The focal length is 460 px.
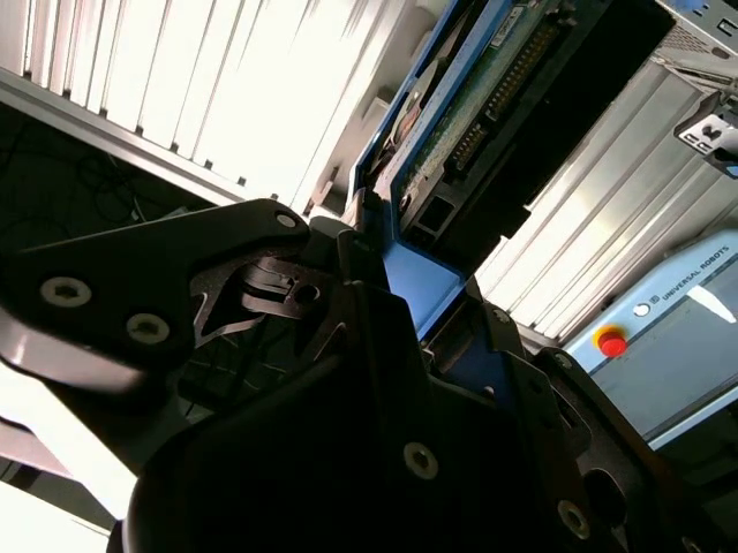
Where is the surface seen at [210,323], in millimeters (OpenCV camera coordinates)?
(-35, 11, 100)

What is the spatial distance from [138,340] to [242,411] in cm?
1.9

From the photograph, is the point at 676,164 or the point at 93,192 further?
the point at 93,192

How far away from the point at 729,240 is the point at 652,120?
5.96 inches

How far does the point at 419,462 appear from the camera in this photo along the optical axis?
0.229ft

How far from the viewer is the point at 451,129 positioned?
0.132 metres

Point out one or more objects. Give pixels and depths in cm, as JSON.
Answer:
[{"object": "red button", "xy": [610, 341], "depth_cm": 52.1}, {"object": "disk", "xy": [461, 127], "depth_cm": 12.3}]

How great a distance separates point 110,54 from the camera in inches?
17.68

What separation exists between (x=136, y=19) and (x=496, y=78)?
450 mm

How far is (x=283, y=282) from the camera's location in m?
0.109

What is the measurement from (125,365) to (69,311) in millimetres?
12

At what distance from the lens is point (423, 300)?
13.2 cm

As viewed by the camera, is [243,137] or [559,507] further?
[243,137]

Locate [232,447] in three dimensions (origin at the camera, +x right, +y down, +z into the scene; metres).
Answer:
(-0.019, 0.024, 0.064)

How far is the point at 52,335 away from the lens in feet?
0.206

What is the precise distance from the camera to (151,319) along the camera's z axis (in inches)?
2.80

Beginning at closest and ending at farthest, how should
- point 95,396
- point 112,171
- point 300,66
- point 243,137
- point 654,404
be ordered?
point 95,396 → point 300,66 → point 243,137 → point 654,404 → point 112,171

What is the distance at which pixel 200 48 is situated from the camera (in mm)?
441
